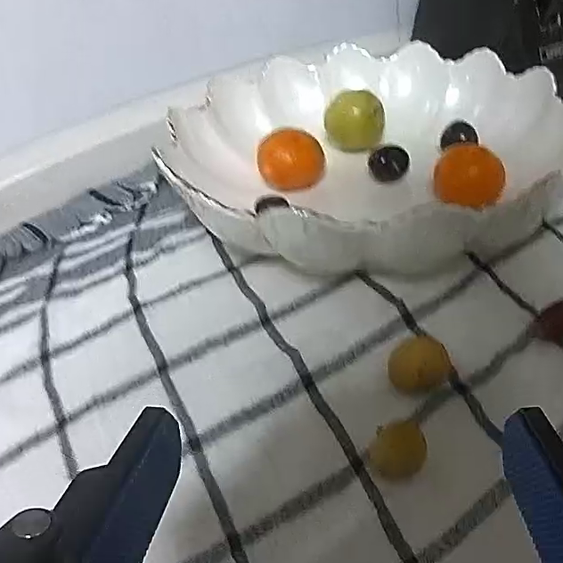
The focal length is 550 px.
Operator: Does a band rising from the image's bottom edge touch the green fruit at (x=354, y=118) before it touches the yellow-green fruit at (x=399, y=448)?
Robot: no
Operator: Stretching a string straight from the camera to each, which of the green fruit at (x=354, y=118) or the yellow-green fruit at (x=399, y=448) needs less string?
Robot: the yellow-green fruit
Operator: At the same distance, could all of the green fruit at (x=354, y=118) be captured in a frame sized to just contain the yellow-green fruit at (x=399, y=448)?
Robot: no
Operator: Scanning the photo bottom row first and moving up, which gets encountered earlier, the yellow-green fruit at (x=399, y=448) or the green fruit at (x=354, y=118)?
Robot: the yellow-green fruit
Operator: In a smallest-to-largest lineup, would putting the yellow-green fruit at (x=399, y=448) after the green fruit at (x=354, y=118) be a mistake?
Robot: yes
